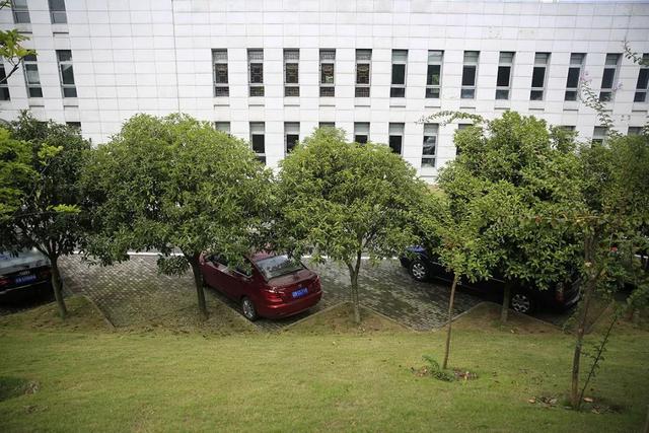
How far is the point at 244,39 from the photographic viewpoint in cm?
2248

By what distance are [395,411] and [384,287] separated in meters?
7.53

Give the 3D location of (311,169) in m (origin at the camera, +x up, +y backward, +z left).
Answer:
(1.07, -9.38, 0.29)

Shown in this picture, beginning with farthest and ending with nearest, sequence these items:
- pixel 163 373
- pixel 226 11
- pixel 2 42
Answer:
pixel 226 11 > pixel 163 373 > pixel 2 42

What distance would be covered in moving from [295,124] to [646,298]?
21201 mm

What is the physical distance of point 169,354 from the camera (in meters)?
8.05

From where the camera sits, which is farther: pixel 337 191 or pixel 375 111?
pixel 375 111

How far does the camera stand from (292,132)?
24.2 metres

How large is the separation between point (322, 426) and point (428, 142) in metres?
21.4

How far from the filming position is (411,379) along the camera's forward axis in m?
6.70

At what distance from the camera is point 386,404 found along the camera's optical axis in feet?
18.7

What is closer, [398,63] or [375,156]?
[375,156]

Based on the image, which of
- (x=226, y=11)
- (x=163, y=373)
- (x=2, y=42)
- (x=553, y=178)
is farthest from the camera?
(x=226, y=11)

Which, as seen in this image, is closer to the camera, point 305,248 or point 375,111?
point 305,248

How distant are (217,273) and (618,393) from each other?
938 centimetres

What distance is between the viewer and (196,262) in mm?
10133

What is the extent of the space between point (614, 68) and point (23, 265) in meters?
29.5

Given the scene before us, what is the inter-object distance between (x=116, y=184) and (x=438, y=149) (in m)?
19.4

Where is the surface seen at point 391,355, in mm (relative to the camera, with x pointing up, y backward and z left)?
(-2735, -8039, -1328)

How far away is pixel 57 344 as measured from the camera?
854cm

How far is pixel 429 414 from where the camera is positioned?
539 centimetres

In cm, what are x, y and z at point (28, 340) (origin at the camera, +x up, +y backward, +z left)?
(-265, -876, 634)

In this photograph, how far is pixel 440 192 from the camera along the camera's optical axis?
1106 cm
